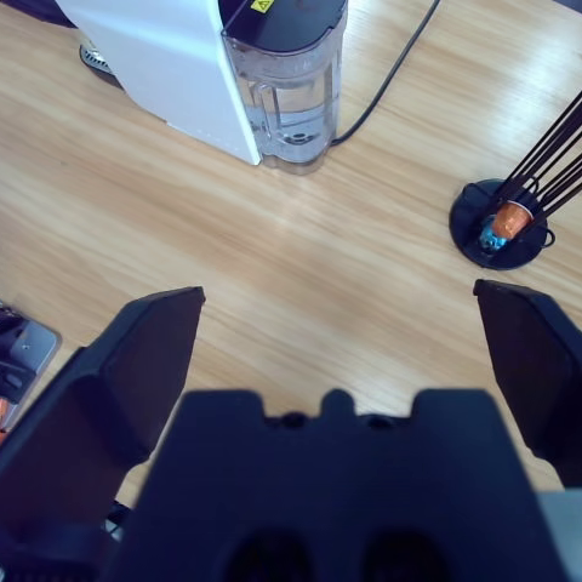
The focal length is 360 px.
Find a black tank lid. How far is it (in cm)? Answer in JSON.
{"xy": [272, 24], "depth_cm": 26.6}
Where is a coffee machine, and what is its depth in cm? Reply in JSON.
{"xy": [239, 73], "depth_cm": 29.4}
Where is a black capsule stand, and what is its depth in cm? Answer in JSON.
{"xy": [466, 221], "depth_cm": 41.4}
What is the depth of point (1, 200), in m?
0.41
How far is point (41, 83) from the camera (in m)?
0.44
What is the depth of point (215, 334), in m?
0.39
